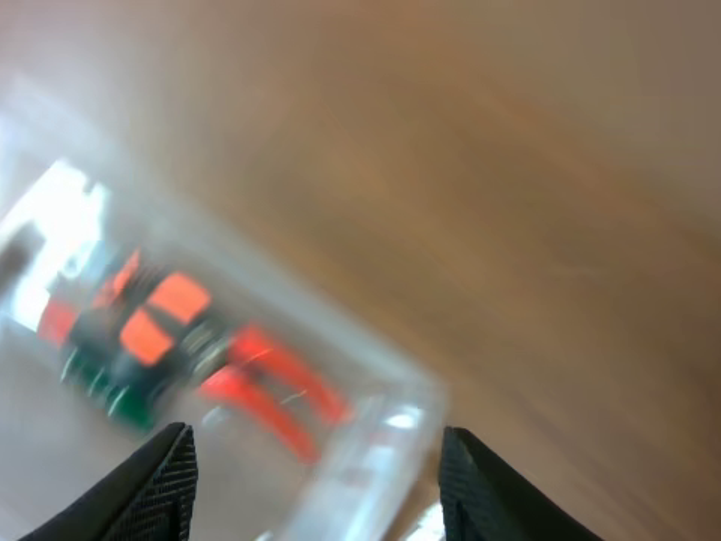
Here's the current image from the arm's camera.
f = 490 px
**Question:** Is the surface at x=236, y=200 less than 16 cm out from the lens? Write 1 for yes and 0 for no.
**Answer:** 0

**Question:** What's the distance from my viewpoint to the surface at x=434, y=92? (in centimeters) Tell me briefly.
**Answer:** Roughly 41.6 cm.

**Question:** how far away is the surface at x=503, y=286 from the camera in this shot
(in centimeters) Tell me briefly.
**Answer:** Close to 39.9 cm.

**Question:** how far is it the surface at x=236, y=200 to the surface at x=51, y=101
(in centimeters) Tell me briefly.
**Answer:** That's roughly 15.6 cm.

